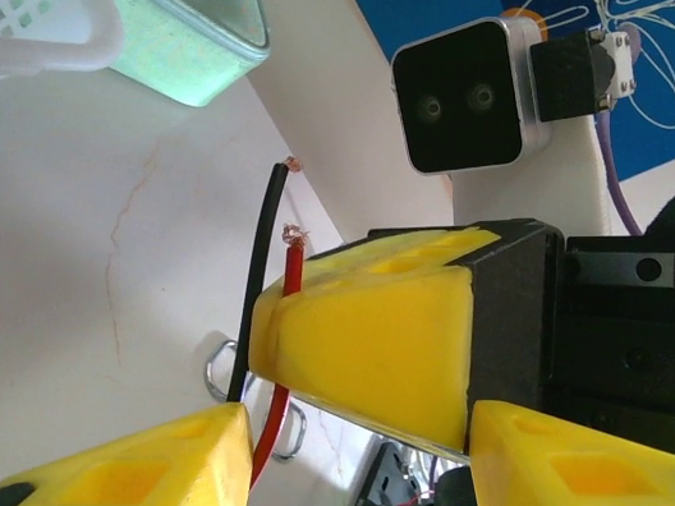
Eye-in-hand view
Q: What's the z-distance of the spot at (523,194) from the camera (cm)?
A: 15.8 centimeters
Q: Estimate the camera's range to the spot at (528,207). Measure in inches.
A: 6.2 inches
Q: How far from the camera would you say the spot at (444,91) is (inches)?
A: 6.1 inches
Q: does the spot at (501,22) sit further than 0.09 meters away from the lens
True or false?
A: True
